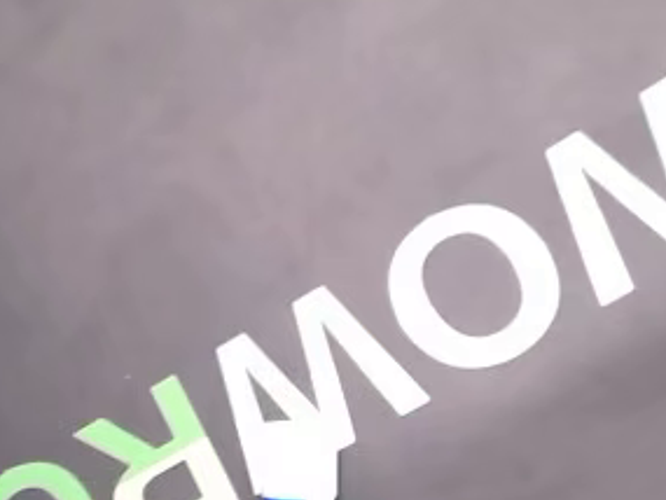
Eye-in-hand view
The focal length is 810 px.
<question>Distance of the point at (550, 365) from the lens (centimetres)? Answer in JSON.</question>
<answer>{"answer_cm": 19.8}</answer>
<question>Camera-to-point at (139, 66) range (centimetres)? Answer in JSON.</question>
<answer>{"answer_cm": 23.5}</answer>
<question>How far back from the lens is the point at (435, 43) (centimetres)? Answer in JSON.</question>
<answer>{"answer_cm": 22.0}</answer>
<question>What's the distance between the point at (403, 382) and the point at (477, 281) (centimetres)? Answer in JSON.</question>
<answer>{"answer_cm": 3.1}</answer>
